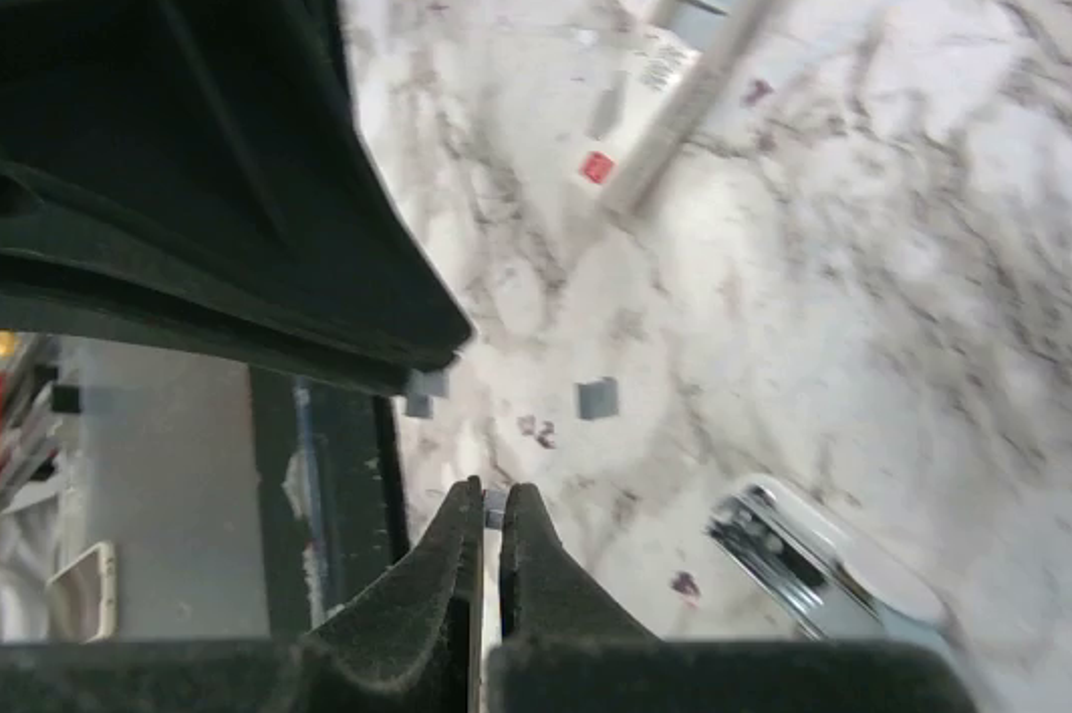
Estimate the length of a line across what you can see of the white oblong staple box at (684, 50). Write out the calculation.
True span ≈ 3.1 cm
Opposite edges: (643, 27), (728, 76)
Span in the image = sqrt((728 - 643)^2 + (76 - 27)^2) = 98 px
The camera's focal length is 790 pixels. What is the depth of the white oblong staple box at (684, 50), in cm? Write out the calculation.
Distance = focal length * true span / span in the image = 790 * 3.1 / 98 = 25.0 cm
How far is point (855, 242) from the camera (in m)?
0.21
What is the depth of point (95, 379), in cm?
75.1
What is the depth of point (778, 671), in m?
0.03
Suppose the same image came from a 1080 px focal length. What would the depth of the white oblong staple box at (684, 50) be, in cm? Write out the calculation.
Distance = focal length * true span / span in the image = 1080 * 3.1 / 98 = 34.2 cm
